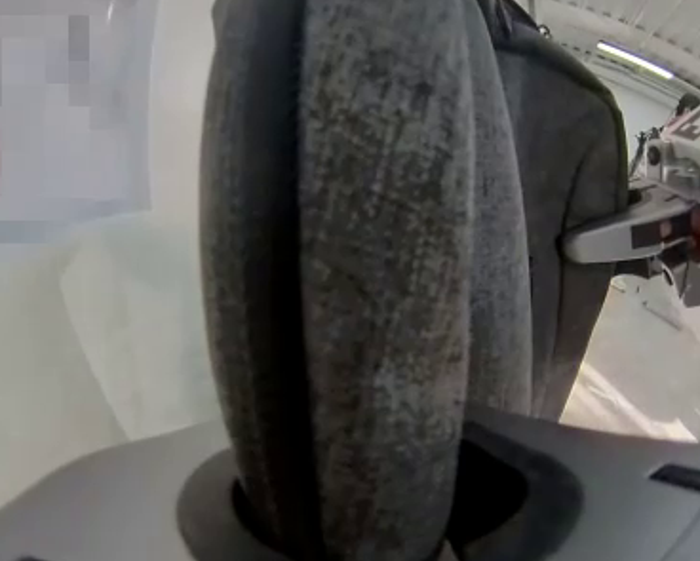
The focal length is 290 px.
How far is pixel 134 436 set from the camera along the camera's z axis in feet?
0.71

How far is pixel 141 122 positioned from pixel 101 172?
2.86 inches

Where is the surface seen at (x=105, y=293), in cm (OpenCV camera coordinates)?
(-20.4, 1.5, 20.0)

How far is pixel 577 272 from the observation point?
0.19 m

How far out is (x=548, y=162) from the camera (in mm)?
164

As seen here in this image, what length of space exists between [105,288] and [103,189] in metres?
0.14

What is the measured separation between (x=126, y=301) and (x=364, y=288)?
0.25 metres

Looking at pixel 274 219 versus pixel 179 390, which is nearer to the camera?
pixel 274 219

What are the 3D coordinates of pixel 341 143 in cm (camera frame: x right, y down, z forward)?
(-0.2, -2.8, 5.4)

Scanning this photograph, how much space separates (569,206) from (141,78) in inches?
17.09

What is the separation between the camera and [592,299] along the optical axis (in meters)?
0.18

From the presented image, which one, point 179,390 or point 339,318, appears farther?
point 179,390

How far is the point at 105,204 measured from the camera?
0.26 meters

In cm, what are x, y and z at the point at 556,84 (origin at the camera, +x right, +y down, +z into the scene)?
(13.9, -12.9, 14.1)

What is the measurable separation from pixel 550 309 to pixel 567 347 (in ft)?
0.13

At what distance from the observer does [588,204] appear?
0.17 meters

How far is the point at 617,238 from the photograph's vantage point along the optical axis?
15.2cm

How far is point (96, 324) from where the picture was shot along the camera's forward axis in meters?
0.19

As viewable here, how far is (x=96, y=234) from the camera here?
0.20 m
